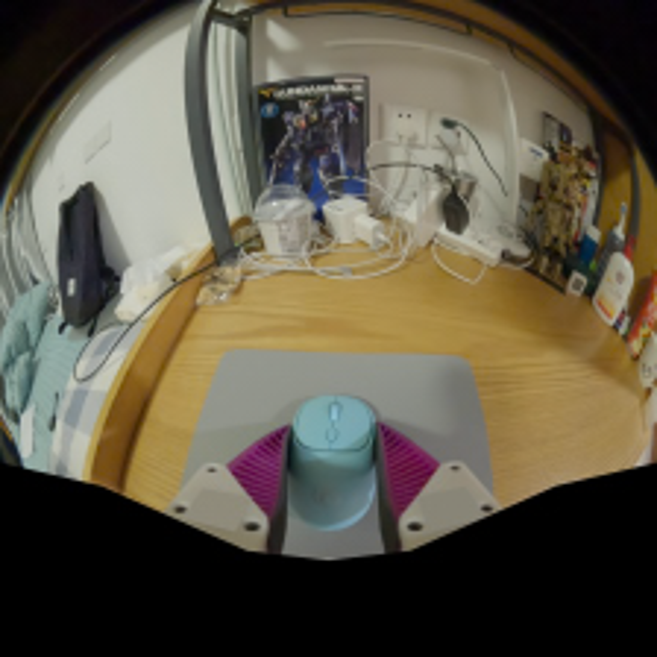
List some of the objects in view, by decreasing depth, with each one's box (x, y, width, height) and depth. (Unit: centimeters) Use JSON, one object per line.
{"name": "white power adapter", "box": [323, 197, 44, 46], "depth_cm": 38.2}
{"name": "white power adapter", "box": [355, 214, 32, 35], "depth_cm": 37.8}
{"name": "white power strip", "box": [437, 223, 65, 44], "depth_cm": 36.2}
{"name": "white wall socket", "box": [381, 106, 47, 41], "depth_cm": 35.7}
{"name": "white power adapter", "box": [402, 188, 41, 58], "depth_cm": 34.7}
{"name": "white wall socket", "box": [425, 111, 44, 44], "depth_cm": 34.6}
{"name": "Gundam model box", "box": [255, 73, 115, 147], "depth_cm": 33.8}
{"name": "gray mouse pad", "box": [182, 349, 311, 208], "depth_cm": 21.6}

